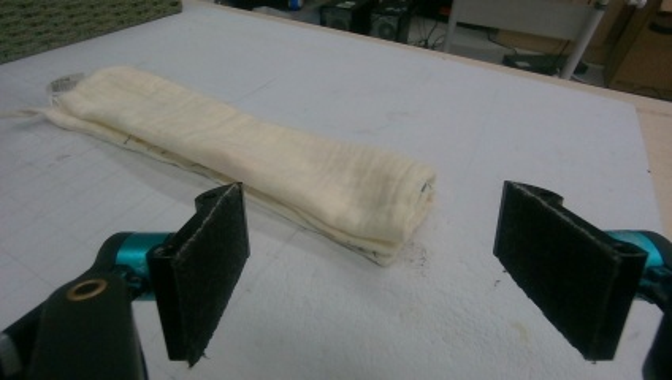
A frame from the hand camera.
1. How much further from the lens than the point at (484, 312) is the cloth @ (255, 167)?
A. 4cm
B. 1cm
C. 8cm
D. 2cm
A
2. How much further from the lens than the point at (325, 189) is the point at (67, 75)?
A. 7cm
B. 14cm
B
3. How much further from the lens than the point at (133, 192) is the point at (222, 57)?
A. 17cm
B. 8cm
A
4. The point at (214, 37) vs the point at (295, 157): is the first one farther from the camera?
A. Yes
B. No
A
